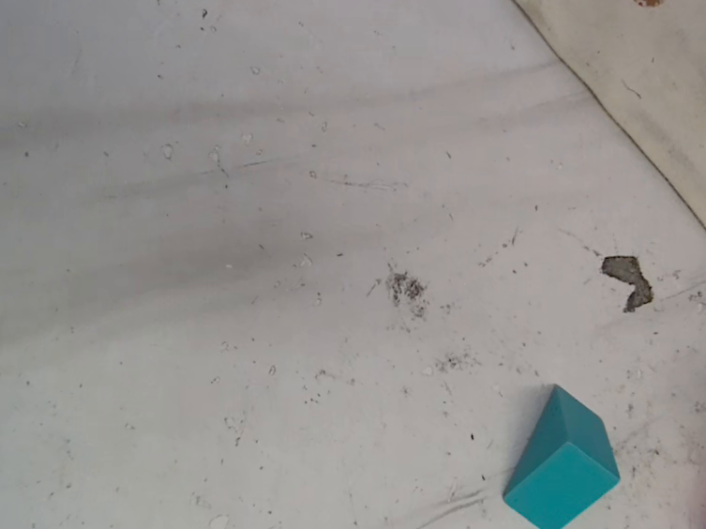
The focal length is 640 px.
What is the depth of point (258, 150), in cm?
27.2
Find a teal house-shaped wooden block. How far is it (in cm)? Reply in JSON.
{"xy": [564, 476], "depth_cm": 26.9}
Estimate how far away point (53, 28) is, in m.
0.254
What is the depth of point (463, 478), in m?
0.277
